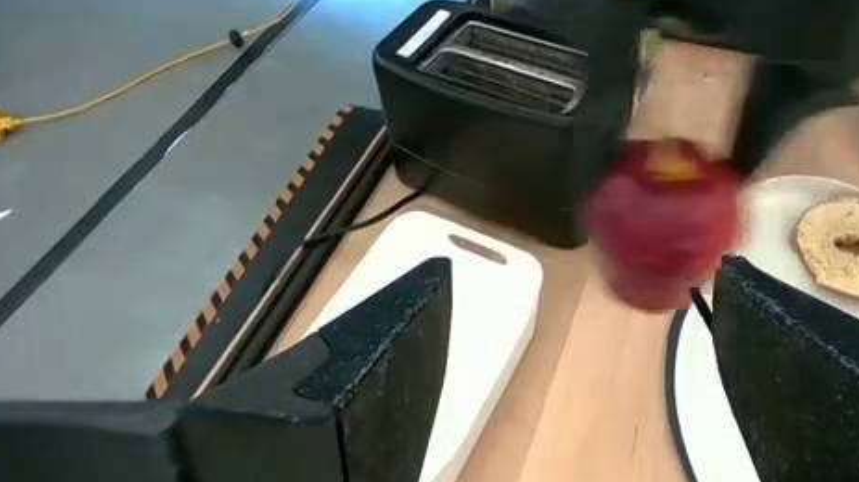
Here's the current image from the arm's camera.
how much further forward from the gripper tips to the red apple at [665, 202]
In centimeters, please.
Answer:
15.1 cm
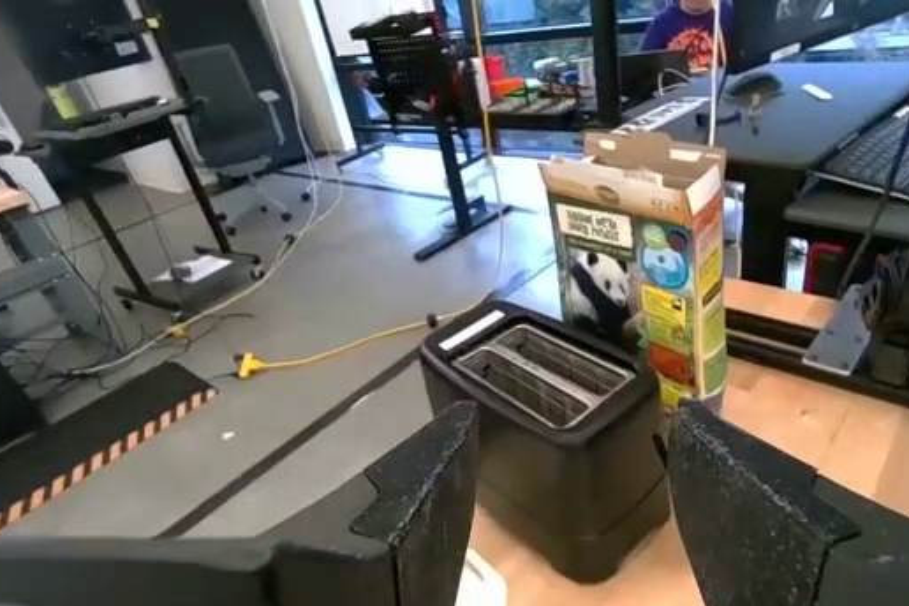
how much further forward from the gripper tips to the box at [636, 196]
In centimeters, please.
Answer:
35.6 cm
